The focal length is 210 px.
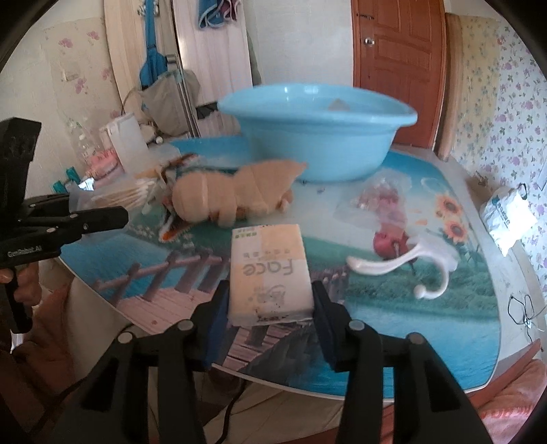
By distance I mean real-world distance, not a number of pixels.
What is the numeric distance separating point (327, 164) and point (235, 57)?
98.6 centimetres

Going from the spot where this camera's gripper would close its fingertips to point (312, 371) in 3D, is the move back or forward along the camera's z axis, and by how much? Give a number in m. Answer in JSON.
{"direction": "back", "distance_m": 0.027}

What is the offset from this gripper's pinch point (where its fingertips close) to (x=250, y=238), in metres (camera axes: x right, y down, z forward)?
(-0.014, -0.031, 0.005)

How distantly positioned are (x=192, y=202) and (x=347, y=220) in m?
0.140

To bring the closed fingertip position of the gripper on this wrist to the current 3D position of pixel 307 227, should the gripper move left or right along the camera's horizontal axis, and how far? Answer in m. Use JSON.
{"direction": "right", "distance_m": 0.032}

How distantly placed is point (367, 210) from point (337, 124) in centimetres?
9.2

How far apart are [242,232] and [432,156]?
2.028 m

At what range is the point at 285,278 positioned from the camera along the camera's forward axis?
0.113m

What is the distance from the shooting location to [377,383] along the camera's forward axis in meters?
0.045

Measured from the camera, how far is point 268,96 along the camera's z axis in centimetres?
30.1

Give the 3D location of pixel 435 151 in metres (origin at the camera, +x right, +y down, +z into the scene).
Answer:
(1.555, -0.749, 1.431)

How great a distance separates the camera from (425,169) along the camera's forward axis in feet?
0.839

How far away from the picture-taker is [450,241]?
157 mm

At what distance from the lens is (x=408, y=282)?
0.136 meters

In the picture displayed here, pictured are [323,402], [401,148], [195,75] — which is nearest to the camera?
[323,402]

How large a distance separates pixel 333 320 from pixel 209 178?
14.3cm

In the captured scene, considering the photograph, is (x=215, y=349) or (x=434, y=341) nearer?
(x=215, y=349)

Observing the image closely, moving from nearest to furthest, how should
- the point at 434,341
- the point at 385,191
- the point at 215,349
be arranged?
the point at 215,349, the point at 434,341, the point at 385,191

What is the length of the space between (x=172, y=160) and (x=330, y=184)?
222mm

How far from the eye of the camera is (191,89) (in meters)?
0.729

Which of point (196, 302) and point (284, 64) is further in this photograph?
point (284, 64)

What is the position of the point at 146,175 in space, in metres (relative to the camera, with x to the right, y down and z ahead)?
(-0.184, -0.082, 0.264)

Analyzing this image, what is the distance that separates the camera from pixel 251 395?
0.159 m

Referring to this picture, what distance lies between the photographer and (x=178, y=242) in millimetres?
187

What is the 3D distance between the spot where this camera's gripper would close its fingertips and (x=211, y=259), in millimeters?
66

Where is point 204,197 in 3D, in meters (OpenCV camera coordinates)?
(-0.054, -0.027, 0.163)

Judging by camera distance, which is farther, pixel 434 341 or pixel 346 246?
pixel 346 246
